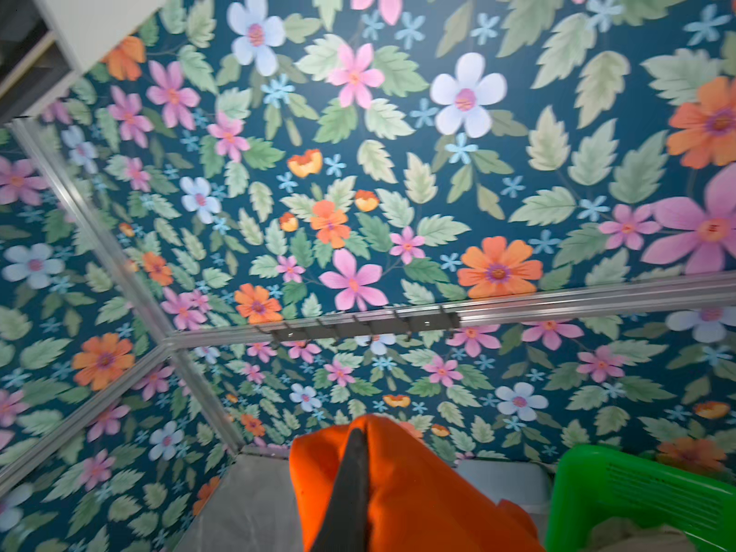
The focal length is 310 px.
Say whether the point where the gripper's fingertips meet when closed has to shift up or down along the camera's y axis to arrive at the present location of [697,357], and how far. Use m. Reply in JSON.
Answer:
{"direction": "down", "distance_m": 0.063}

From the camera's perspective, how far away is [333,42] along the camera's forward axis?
0.394 m

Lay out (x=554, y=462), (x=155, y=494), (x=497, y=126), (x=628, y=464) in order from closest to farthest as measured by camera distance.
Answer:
(x=497, y=126) → (x=628, y=464) → (x=554, y=462) → (x=155, y=494)

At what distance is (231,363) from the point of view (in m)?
0.836

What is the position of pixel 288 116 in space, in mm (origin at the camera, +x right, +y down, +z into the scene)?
(-118, -226, 458)

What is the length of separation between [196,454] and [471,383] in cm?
81.7

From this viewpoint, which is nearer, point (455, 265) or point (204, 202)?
point (455, 265)

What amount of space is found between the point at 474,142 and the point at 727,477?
0.668m

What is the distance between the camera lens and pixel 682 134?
0.336 metres

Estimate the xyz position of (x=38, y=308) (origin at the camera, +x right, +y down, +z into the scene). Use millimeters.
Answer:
(-686, 63, 646)

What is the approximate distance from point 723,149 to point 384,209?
394 mm

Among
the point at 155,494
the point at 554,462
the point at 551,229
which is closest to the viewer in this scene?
the point at 551,229

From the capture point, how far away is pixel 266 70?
436mm

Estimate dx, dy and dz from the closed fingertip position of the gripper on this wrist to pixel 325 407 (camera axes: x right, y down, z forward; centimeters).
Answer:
(-10.3, 26.4, 69.5)

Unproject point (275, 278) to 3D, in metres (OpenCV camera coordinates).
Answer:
(-0.187, 0.004, 0.632)

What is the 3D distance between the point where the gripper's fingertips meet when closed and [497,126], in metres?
0.402

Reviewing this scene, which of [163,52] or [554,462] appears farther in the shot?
[554,462]

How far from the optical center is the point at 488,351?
56.0 centimetres

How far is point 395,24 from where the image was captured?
365mm

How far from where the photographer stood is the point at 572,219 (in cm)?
41.2

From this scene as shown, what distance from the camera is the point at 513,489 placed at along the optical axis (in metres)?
0.599

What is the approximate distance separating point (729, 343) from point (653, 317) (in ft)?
0.321

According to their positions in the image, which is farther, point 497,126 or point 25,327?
point 25,327

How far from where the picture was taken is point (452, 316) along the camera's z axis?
1.649 ft

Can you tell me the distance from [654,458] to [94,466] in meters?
1.127

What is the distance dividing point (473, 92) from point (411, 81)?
7.9 cm

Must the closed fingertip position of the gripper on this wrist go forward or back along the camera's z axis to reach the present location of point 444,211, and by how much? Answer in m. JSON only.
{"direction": "forward", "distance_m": 0.362}
